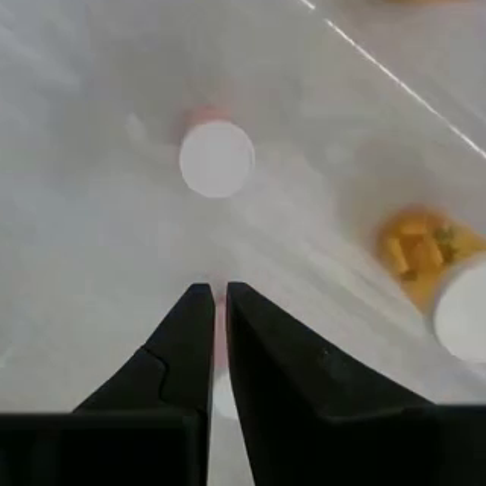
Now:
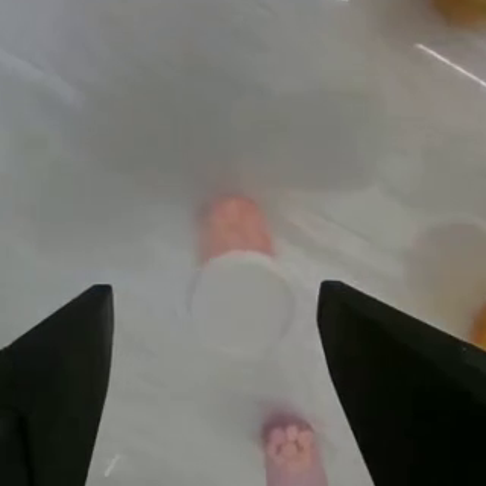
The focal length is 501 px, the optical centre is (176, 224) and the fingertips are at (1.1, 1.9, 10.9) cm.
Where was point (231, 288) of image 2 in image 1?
[210, 142]
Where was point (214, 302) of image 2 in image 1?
[198, 151]
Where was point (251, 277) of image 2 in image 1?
[225, 136]
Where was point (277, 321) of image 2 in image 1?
[239, 175]
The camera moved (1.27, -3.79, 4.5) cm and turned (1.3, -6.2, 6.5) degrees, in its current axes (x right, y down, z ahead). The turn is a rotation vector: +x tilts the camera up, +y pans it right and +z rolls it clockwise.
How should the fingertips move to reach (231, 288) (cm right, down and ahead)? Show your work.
Match in image 1: (210, 142)
Lens distortion: small
With the camera's turn undone = (210, 142) rotated by (-1.3, 6.2, -6.5) degrees = (256, 146)
Shift in y = 146 - 288 = -142 px
Pixels from centre = 146 - 224 = -78 px
Depth = (focal length · move down - pixels from centre · move ahead) / shift = (501 · (-3.79) - (-78) · 4.5) / (-142) = (-1898.79 - (-351)) / (-142) = -1547.79 / (-142) = 10.9 cm
Right of the camera = (x - centre x) · depth / focal length = (231 - 176) · 10.9 / 501 = 1.2 cm
Down from the camera = (y - centre y) · depth / focal length = (288 - 224) · 10.9 / 501 = 1.4 cm
From the fingertips = (right, down, depth) - fingertips = (1.2, 1.4, 10.9) - (1.1, 1.9, 10.9) = (0.1, -0.5, 0.0) cm
If I closed now, would that point be between the fingertips? yes
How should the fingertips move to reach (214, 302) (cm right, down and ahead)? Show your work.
Match in image 1: (198, 151)
Lens distortion: small
With the camera's turn undone = (198, 151) rotated by (-1.3, 6.2, -6.5) degrees = (245, 157)
Shift in y = 157 - 302 = -145 px
Pixels from centre = 157 - 224 = -67 px
Depth = (focal length · move down - pixels from centre · move ahead) / shift = (501 · (-3.79) - (-67) · 4.5) / (-145) = (-1898.79 - (-301.5)) / (-145) = -1597.29 / (-145) = 11.0 cm
Right of the camera = (x - centre x) · depth / focal length = (214 - 176) · 11.0 / 501 = 0.8 cm
Down from the camera = (y - centre y) · depth / focal length = (302 - 224) · 11.0 / 501 = 1.7 cm
From the fingertips = (right, down, depth) - fingertips = (0.8, 1.7, 11.0) - (1.1, 1.9, 10.9) = (-0.3, -0.2, 0.1) cm
If I closed now, would that point be between the fingertips? yes
